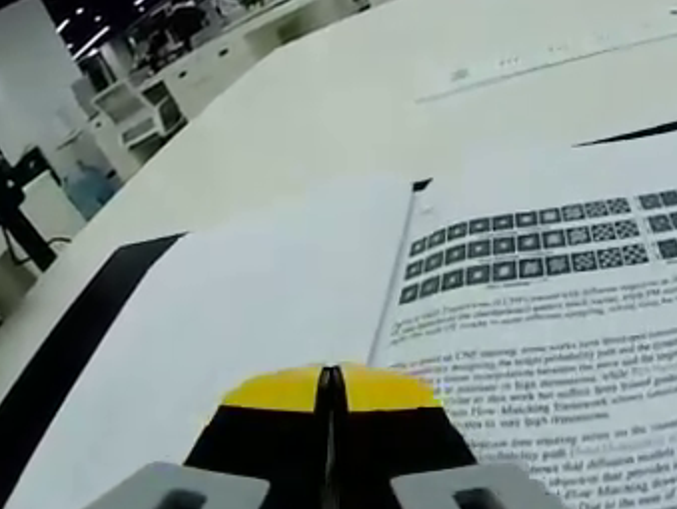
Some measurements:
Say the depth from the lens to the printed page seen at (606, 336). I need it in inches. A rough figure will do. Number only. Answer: 4
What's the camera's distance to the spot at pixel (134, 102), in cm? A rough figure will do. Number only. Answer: 270
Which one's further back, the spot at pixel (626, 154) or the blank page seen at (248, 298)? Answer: blank page seen at (248, 298)
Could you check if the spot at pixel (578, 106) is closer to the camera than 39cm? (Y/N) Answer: Y
